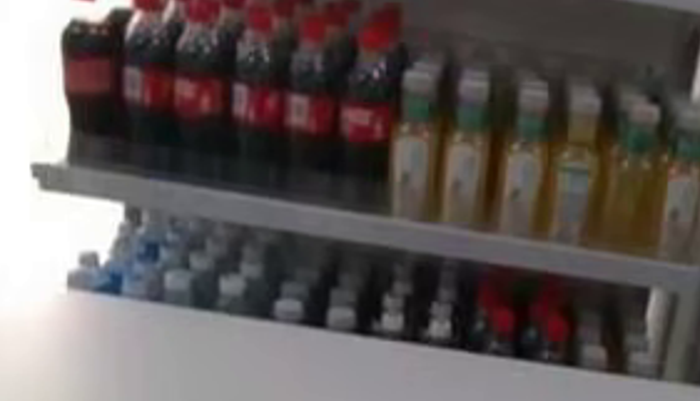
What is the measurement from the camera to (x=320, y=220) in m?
1.122

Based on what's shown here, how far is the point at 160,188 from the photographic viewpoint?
3.769 ft

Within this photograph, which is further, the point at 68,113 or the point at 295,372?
the point at 68,113

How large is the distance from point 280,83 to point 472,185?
0.279 m

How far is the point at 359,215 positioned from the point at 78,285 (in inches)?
16.81

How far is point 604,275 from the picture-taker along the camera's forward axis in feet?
3.485

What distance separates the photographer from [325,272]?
132.7cm

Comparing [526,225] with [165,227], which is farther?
[165,227]

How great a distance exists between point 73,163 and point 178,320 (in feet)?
2.141

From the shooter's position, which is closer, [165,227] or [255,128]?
[255,128]

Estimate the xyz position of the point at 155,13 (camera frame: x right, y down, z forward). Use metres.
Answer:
(-0.242, -0.237, 1.158)

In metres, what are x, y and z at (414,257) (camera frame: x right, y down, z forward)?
(0.111, 0.096, 1.375)

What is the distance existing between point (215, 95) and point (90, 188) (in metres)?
0.212

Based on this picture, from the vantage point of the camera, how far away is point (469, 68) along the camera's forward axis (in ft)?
3.826

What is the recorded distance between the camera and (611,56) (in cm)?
134.2

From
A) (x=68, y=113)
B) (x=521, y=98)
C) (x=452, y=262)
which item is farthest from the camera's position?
(x=452, y=262)

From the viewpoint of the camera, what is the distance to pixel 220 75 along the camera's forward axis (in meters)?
1.125

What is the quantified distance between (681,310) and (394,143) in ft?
1.540

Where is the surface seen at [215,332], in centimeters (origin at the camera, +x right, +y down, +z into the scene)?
(-9.0, 9.2, 58.9)

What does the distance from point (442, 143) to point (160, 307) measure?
57.4cm

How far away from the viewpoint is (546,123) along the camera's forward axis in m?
1.080

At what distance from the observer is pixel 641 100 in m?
1.071

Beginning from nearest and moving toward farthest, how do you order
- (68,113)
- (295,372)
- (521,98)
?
(295,372) → (521,98) → (68,113)
